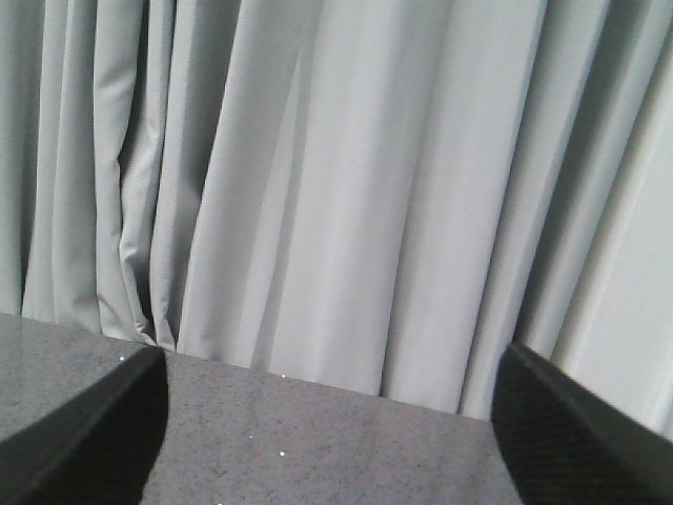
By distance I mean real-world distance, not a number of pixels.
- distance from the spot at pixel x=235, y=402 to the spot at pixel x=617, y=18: 0.66 metres
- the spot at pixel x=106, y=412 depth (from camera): 0.09 metres
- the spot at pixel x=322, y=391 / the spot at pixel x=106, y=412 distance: 0.65 metres
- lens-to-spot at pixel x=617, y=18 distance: 0.63 metres
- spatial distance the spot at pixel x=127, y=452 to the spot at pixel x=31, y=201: 0.76 metres
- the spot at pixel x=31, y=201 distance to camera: 0.74 metres
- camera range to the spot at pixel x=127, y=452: 0.09 metres
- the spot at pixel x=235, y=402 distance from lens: 0.65 metres
